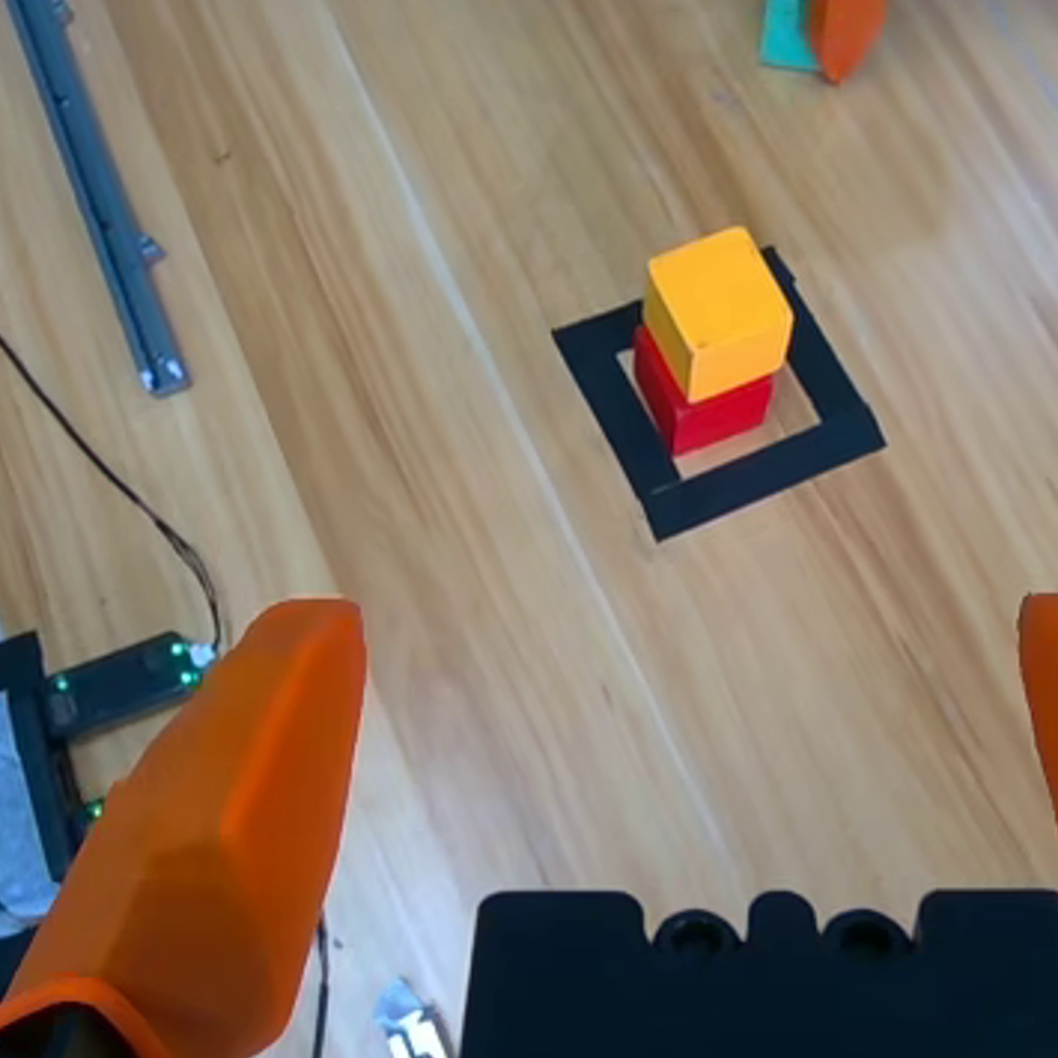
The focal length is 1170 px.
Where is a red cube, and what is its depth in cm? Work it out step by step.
Pixel: (692, 427)
Edges: (638, 383), (755, 428)
Size in pixels = sqrt((755 - 638)^2 + (428 - 383)^2) = 125 px
Physical size: about 5.0 cm
Depth = focal length * physical size / size in pixels = 1170 * 5.0 / 125 = 46.8 cm
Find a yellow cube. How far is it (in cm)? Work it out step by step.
Pixel: (719, 317)
Edges: (688, 244), (745, 382)
Size in pixels = sqrt((745 - 688)^2 + (382 - 244)^2) = 149 px
Physical size: about 5.2 cm
Depth = focal length * physical size / size in pixels = 1170 * 5.2 / 149 = 40.8 cm
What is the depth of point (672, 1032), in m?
0.07
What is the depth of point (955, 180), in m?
0.51
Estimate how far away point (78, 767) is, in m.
0.42
